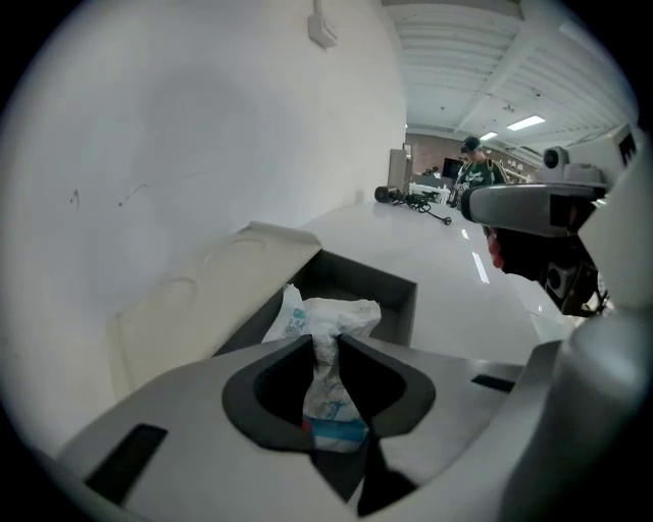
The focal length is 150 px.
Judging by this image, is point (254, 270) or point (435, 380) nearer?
point (435, 380)

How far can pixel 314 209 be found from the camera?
457mm

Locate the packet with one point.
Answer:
(328, 379)

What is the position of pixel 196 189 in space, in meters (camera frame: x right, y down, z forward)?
(-0.198, -0.110, 0.181)

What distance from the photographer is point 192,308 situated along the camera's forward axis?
11.2 cm

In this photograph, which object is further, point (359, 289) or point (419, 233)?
point (419, 233)

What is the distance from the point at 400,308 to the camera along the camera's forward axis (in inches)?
7.29

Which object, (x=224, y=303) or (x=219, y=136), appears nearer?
(x=224, y=303)

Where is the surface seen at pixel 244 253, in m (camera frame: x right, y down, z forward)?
(-0.104, -0.010, 0.183)

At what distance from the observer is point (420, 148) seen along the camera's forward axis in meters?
4.56

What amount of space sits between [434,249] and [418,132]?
7055 mm

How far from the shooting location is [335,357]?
0.10m

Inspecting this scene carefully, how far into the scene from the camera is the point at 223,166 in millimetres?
204

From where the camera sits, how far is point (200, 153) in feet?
0.54

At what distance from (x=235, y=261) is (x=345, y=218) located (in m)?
0.37

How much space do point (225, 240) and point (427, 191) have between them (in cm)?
500.7

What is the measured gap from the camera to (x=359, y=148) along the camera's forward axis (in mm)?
596

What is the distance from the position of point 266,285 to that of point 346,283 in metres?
0.11
